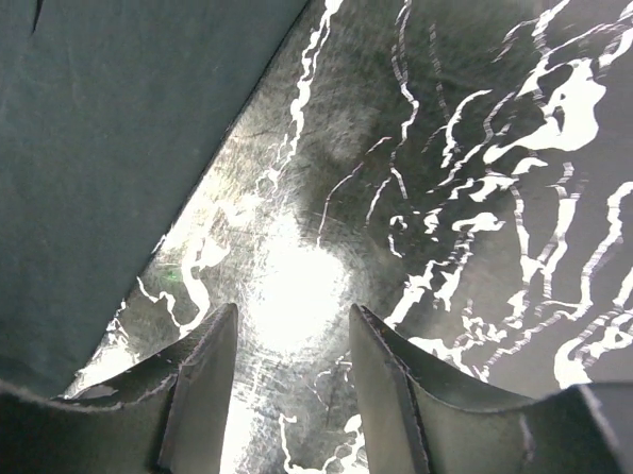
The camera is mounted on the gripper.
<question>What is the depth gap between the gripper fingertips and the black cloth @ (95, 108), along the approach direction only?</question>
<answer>About 13.8 cm, forward only.</answer>
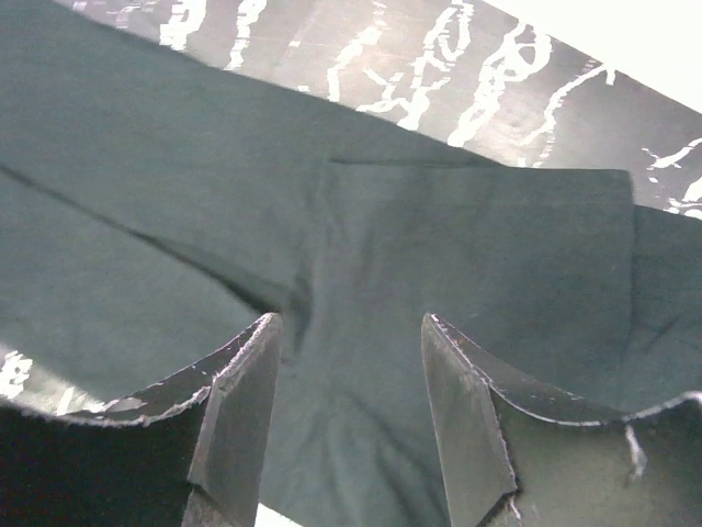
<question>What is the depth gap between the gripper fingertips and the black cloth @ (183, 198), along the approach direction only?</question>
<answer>About 14.4 cm, forward only.</answer>
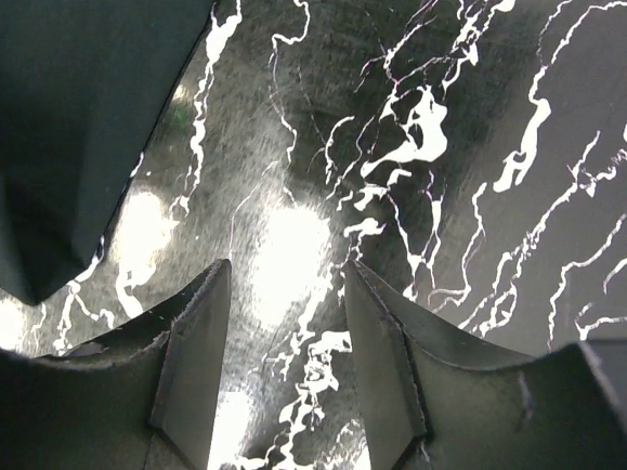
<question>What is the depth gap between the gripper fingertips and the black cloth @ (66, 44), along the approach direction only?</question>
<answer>About 15.7 cm, forward only.</answer>
